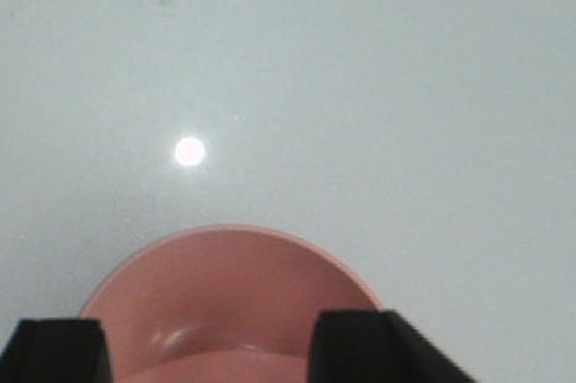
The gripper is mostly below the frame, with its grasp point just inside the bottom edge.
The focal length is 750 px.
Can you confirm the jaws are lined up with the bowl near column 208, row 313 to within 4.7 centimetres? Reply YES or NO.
NO
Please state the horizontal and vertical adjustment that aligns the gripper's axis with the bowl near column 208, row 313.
right by 0.2 centimetres; down by 10.3 centimetres
